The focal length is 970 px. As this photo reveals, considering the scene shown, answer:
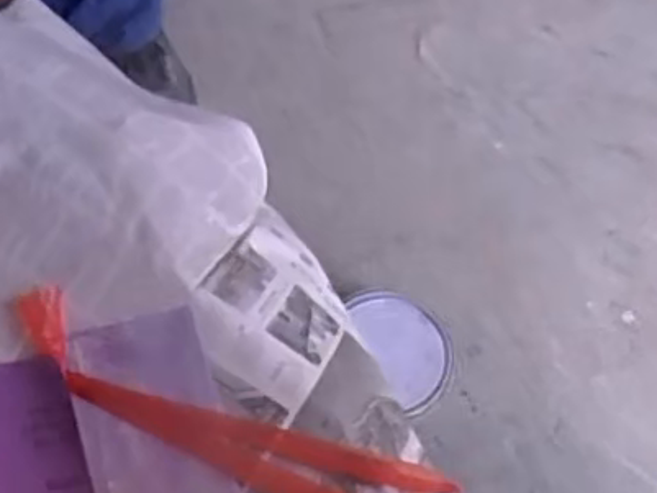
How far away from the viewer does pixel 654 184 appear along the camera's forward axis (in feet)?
3.935

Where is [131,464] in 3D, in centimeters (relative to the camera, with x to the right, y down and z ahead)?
(-13.2, 14.6, 63.5)

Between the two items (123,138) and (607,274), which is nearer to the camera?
(123,138)

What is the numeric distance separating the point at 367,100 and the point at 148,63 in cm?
27.4

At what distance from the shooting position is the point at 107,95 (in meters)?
0.727

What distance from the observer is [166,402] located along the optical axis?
2.112 feet

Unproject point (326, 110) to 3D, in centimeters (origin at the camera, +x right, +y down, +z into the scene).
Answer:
(-0.4, -16.4, 117.8)

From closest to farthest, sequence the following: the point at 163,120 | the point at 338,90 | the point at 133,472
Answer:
the point at 133,472
the point at 163,120
the point at 338,90

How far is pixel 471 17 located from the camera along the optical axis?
1.239 metres

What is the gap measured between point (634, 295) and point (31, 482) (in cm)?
75.7

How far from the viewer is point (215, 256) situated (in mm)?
668

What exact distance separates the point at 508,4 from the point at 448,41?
0.100 meters

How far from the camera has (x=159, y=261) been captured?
2.131 ft

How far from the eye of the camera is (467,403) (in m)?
1.070

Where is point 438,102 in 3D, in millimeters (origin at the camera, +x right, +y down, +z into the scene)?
(129, -173, 1193)

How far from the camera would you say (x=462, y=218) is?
1146 mm

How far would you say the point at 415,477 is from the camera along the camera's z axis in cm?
62.1

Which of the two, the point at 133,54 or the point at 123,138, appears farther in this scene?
the point at 133,54

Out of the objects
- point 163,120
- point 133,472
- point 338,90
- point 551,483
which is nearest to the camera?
point 133,472

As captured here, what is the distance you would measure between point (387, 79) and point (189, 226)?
0.589 m

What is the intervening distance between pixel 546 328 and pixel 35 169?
649 mm

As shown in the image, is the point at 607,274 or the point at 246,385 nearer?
the point at 246,385

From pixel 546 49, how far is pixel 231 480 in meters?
0.786
